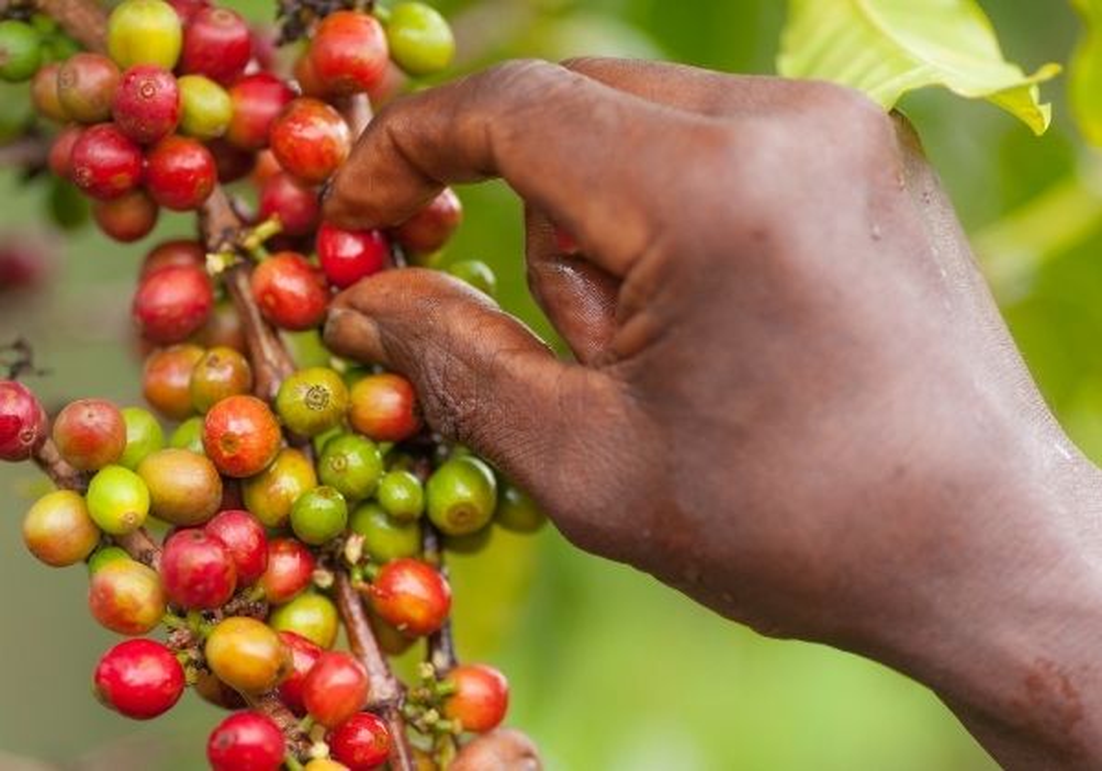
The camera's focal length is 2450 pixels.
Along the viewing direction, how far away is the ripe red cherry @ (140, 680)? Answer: 37.9 cm
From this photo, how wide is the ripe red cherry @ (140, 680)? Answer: 1.4 cm
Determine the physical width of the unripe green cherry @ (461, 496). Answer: 1.2 cm
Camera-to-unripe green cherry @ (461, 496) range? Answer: 41.4 cm
